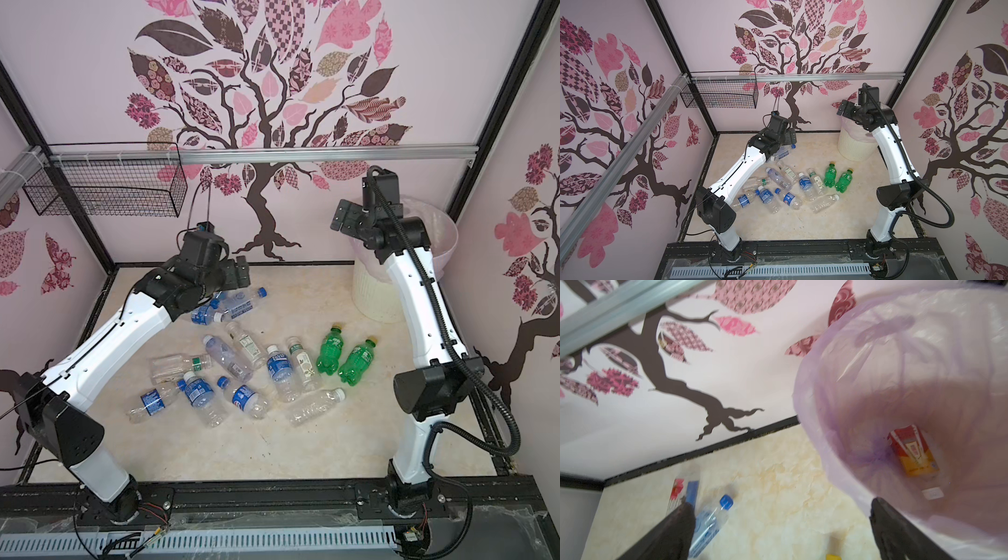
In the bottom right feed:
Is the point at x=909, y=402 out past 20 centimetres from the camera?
Yes
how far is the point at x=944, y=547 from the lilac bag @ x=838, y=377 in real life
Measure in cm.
~20.8 centimetres
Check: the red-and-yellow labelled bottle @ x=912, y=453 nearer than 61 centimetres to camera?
Yes
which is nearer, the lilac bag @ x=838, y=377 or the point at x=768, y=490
The lilac bag @ x=838, y=377
